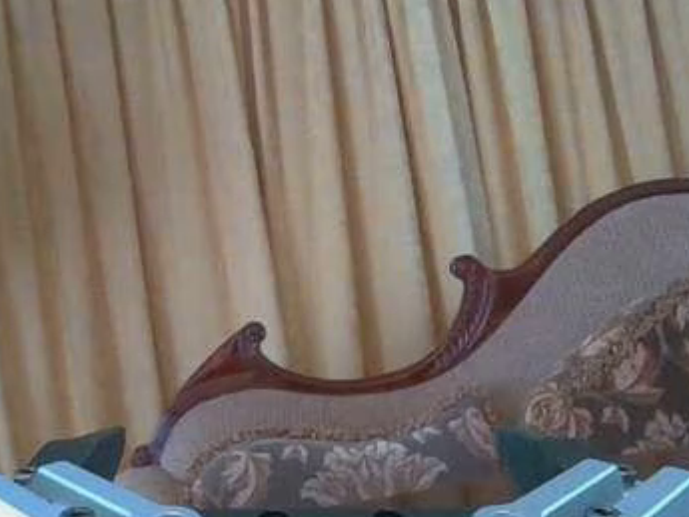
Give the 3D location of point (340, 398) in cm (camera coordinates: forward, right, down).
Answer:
(193.8, -1.2, 34.3)

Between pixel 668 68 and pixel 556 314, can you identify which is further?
pixel 668 68

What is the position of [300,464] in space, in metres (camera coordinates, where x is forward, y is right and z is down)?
(1.683, -0.096, 0.440)

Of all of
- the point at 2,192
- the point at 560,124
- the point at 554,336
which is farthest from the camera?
the point at 560,124

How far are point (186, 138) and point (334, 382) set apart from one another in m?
0.955

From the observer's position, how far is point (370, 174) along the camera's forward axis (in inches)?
99.17

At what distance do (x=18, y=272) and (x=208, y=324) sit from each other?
2.016ft

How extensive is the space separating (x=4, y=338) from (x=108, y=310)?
13.06 inches

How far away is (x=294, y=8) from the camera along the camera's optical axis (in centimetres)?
249.5

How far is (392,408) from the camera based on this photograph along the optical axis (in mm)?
1898

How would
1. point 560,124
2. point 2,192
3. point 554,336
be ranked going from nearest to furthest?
point 554,336, point 2,192, point 560,124

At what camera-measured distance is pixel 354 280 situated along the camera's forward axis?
2.513 meters

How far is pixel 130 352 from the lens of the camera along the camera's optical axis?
7.979ft

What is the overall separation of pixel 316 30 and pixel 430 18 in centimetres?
36.1

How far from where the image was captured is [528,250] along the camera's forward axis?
2.521 meters

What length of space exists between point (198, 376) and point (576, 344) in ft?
2.983

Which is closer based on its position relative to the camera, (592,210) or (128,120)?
(592,210)

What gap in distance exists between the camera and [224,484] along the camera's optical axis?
164.0cm

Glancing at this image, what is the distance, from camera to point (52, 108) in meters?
2.390

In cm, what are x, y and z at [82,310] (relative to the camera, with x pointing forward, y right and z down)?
(241.1, -82.1, 16.4)

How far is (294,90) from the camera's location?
98.37 inches

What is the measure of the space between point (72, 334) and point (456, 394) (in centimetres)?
123.1

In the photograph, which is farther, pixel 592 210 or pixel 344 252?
pixel 344 252
